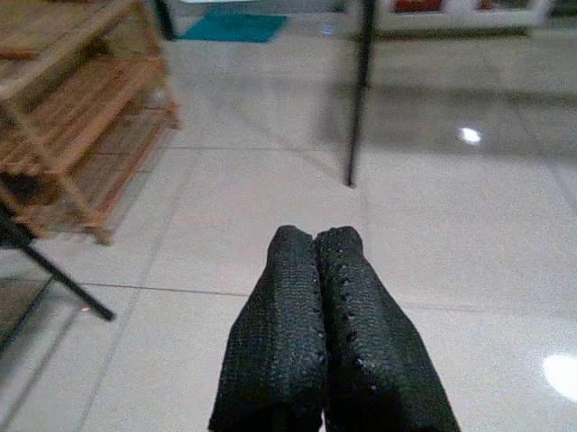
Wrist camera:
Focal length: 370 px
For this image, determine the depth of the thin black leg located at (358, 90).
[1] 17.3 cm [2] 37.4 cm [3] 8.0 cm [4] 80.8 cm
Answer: 4
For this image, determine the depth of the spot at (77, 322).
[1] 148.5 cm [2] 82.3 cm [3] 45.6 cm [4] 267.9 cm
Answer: 2
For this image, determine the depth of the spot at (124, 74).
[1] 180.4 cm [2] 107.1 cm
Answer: 2
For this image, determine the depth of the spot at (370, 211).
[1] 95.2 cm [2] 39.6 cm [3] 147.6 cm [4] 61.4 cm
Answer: 1
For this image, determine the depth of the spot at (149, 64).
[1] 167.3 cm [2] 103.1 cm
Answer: 2
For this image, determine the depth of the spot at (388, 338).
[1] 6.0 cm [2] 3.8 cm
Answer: 1
